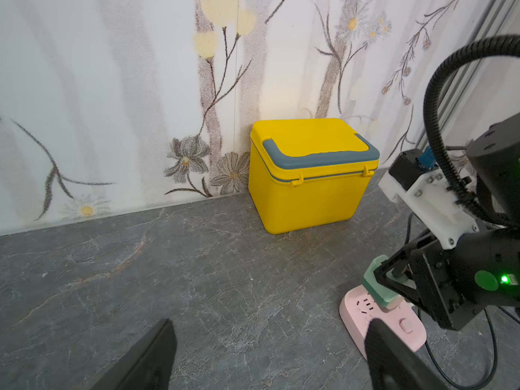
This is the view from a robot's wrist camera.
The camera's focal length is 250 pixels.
Would cropping away the right half of the photo leave the mint-green plastic charger block at x=388, y=299 in it?
No.
Sweeping sideways from the photo's centre, which direction gets you to the mint-green plastic charger block at x=388, y=299 before you hit the edge, left or right?
Right.
